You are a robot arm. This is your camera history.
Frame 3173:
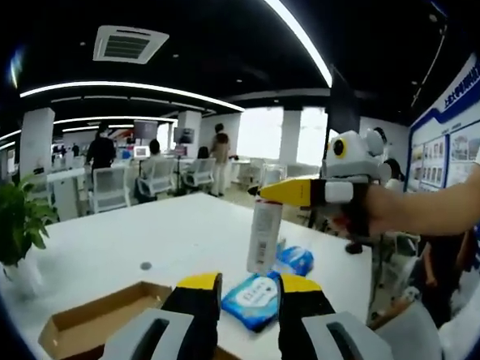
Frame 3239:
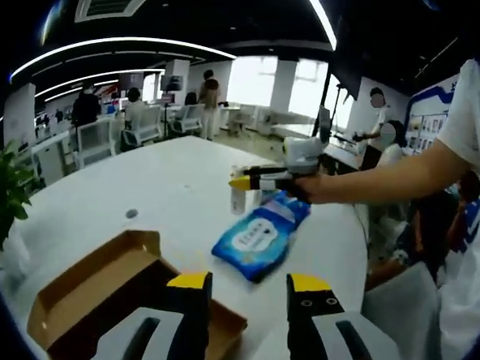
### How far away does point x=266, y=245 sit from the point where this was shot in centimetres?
32.4 cm

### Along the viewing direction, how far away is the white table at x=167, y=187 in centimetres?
55.6 cm

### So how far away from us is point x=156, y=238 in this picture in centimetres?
23.4 cm

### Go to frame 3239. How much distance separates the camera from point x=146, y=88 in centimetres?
504.0 cm

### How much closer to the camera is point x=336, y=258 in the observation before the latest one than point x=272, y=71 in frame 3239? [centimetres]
367.4 cm

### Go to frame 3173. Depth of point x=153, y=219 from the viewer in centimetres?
76.4 cm

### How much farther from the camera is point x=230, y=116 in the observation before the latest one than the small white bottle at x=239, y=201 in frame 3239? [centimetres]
548.6 cm

